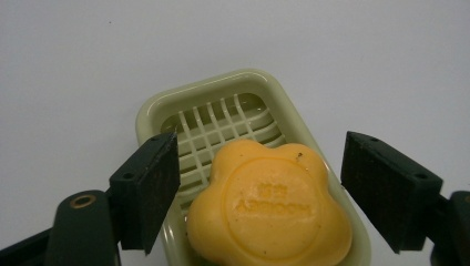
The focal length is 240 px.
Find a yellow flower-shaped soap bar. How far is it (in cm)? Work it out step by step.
Position in the image: (268, 218)
Endpoints: (193, 202), (335, 202)
Span in pixels = 335 - 193 = 142 px
Real span ~ 5.5 cm
Depth = focal length * real span / span in pixels = 240 * 5.5 / 142 = 9.3 cm
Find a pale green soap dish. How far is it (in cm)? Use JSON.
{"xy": [232, 106], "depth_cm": 15.0}
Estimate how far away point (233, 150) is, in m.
0.102
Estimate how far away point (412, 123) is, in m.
0.168
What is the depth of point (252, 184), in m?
0.092
